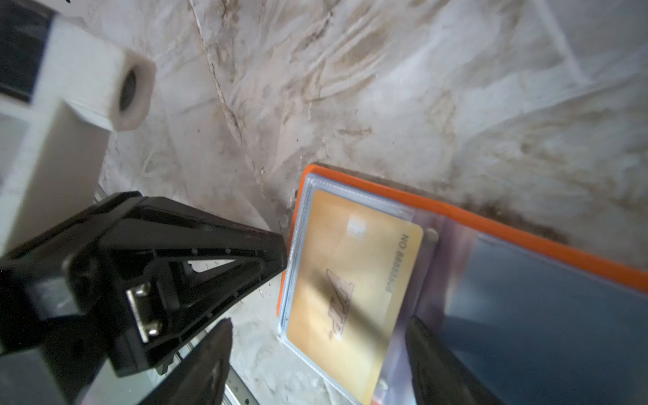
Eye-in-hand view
Lengthwise, the gold credit card comes in at around 8 cm.
The distance from the camera to the gold credit card comes out to 10 cm.
